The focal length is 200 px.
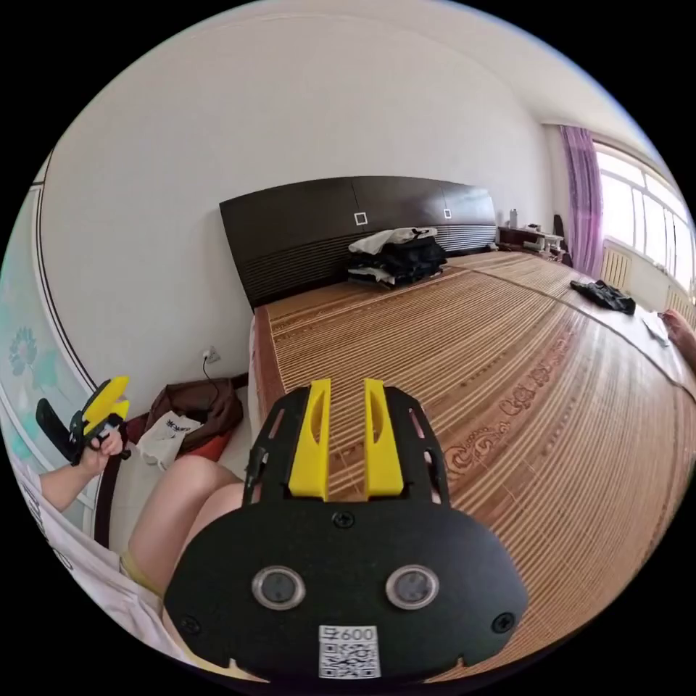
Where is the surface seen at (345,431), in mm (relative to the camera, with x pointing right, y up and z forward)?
(-7, -141, 387)

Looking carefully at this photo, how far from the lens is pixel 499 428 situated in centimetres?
30.6

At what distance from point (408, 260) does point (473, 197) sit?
1.509 m

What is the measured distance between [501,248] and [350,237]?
1.660m

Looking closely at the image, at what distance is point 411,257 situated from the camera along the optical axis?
2.847ft

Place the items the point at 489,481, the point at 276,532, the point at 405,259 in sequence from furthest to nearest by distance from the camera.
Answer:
the point at 405,259, the point at 489,481, the point at 276,532

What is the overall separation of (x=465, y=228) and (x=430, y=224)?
18.30 inches

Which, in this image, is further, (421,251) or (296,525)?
(421,251)

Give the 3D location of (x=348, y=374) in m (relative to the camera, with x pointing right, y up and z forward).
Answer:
(-0.001, -0.040, 0.523)

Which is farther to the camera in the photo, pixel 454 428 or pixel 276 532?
pixel 454 428

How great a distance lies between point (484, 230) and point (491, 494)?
2.296m

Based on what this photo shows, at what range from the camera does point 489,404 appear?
34.9 centimetres

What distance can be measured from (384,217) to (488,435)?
55.50 inches

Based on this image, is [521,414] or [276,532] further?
[521,414]

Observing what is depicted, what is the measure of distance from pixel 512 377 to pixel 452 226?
1629mm

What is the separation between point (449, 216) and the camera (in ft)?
4.461

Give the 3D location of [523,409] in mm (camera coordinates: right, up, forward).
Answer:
(350, -102, 313)

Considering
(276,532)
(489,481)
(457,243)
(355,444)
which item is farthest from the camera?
(457,243)

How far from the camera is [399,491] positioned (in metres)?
0.057

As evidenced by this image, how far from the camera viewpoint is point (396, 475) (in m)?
0.062

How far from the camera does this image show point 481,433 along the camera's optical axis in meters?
0.312

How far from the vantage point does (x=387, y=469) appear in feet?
0.209

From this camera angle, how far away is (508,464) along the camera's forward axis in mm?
252
